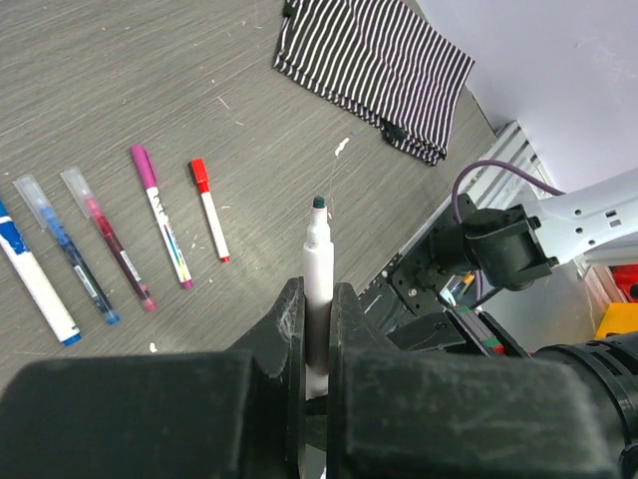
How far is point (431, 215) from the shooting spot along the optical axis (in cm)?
54.6

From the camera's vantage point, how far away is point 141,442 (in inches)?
1.21

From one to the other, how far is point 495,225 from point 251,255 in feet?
0.864

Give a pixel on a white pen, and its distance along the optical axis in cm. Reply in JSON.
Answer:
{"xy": [319, 270], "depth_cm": 11.6}

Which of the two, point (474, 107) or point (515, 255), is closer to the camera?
point (515, 255)

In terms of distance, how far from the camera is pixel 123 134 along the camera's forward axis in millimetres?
362

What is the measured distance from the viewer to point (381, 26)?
0.531 meters

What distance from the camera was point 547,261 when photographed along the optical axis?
40.1 cm

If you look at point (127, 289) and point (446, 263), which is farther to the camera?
point (446, 263)

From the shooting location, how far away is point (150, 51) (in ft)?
1.262

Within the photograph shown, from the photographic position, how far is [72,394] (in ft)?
0.108

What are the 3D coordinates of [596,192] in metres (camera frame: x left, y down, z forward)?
(-0.276, -0.049, 0.384)

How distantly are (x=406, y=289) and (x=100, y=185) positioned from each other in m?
0.359

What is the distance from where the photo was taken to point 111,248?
0.341m

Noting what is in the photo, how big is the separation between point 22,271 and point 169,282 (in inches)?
4.45

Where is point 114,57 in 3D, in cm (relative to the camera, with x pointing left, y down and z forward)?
(19.5, -17.5, 36.8)

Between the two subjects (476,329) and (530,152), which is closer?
(476,329)

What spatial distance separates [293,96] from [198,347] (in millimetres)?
299
